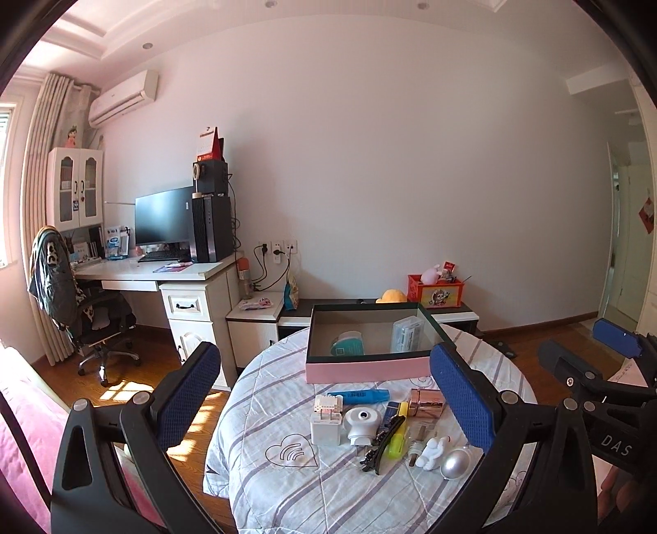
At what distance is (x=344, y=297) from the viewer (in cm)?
169.8

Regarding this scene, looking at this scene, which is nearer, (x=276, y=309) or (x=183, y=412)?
(x=183, y=412)

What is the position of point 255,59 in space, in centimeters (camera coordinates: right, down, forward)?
(-49.6, -154.4, 132.2)

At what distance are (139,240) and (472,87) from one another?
275.6cm

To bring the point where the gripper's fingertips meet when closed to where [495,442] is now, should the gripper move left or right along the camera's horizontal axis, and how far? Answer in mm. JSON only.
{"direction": "right", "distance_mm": 47}

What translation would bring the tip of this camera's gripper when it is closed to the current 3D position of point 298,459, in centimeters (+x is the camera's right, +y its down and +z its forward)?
(-3.2, 20.9, 12.9)

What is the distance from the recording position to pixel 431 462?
0.219m

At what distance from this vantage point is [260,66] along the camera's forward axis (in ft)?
4.397

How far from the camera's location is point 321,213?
1.577m

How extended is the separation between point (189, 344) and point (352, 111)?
5.729 feet

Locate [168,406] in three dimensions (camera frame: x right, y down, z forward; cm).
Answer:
(-5.0, 4.4, 6.2)

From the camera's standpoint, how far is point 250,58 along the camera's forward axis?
1.319 meters

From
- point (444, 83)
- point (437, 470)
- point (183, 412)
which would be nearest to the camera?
point (183, 412)

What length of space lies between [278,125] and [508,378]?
172.7cm

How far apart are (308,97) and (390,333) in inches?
61.44

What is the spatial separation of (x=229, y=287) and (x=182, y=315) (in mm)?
338

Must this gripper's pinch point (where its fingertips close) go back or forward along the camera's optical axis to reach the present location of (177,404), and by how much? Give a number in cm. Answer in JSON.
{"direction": "back", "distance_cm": 6.3}

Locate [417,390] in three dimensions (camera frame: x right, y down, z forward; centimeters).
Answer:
(14.4, 18.4, 33.9)

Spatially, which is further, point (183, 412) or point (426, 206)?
point (426, 206)

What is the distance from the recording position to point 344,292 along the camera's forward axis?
1.691m

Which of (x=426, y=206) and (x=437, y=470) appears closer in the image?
(x=437, y=470)

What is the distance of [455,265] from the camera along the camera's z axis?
5.325 feet

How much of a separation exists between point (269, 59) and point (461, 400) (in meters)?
2.055

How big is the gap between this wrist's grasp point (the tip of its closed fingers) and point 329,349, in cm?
41.7

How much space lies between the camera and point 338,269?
65.19 inches

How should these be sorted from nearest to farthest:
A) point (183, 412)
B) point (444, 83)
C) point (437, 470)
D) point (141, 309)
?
point (183, 412) < point (437, 470) < point (444, 83) < point (141, 309)

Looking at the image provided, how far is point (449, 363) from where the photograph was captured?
89 millimetres
